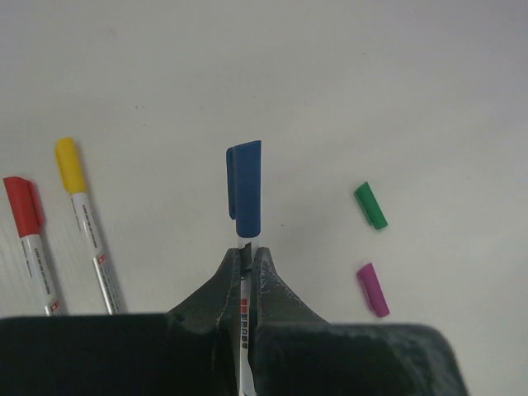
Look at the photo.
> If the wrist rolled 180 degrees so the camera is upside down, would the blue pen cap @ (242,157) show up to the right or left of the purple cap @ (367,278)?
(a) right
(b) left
a
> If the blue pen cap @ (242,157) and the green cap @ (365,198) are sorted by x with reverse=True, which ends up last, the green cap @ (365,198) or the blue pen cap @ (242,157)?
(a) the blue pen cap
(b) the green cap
a
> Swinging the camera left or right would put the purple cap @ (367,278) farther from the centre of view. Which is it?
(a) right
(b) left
b
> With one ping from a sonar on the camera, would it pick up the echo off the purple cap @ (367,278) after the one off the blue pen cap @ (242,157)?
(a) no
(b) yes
b
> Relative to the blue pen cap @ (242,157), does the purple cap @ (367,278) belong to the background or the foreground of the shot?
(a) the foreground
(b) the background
b
